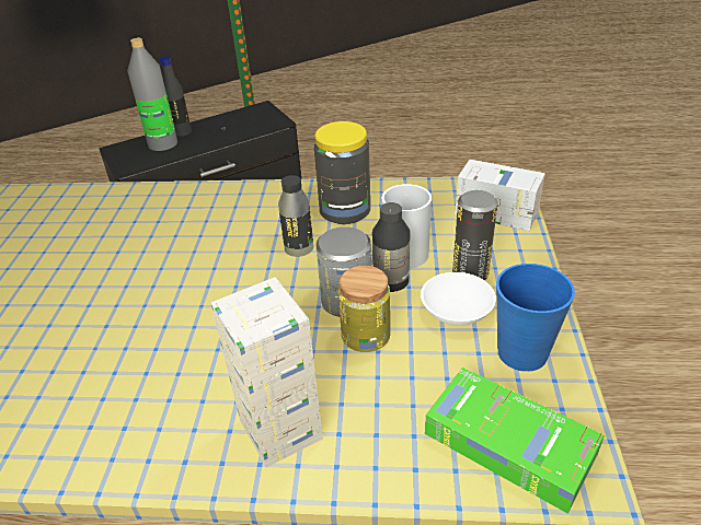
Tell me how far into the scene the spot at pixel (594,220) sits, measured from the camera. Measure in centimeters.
221.9 cm or so.
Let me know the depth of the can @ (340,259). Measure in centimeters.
I'd say 80.6 cm.
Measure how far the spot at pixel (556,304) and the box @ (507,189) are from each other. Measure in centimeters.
Just about 27.0 cm.
